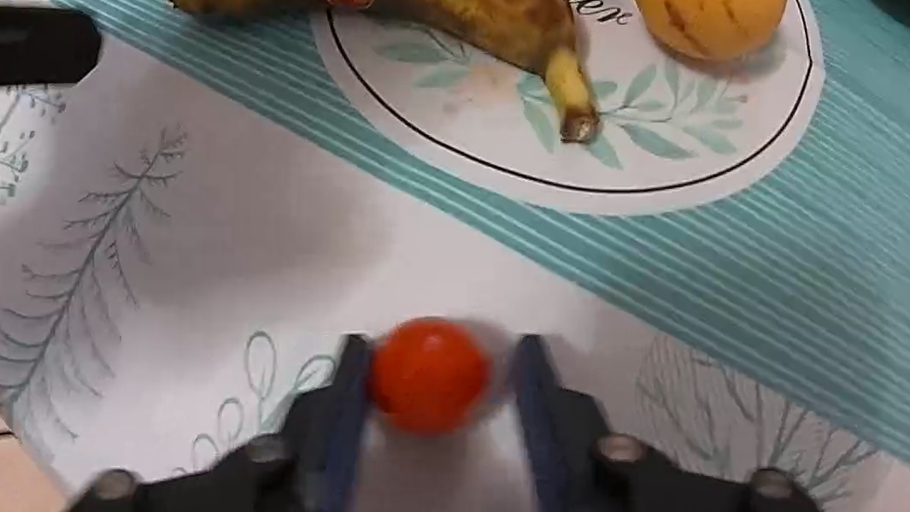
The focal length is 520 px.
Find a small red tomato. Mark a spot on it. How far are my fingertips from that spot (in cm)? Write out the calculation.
Where the fingertips would meet: pixel (445, 356), depth ~ 12.9 cm
Small red tomato: pixel (430, 378), depth ~ 10.3 cm
Ahead = object depth - fingertip depth = 10.3 - 12.9 = -2.6 cm
Right of the fingertips ~ -0.3 cm
Down from the fingertips ~ -0.3 cm
Distance = sqrt(ahead**2 + right**2 + down**2) = sqrt((-2.6)**2 + (-0.3)**2 + (-0.3)**2) = 2.6 cm
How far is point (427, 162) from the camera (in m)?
0.149
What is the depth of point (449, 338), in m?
0.107
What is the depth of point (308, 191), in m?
0.148
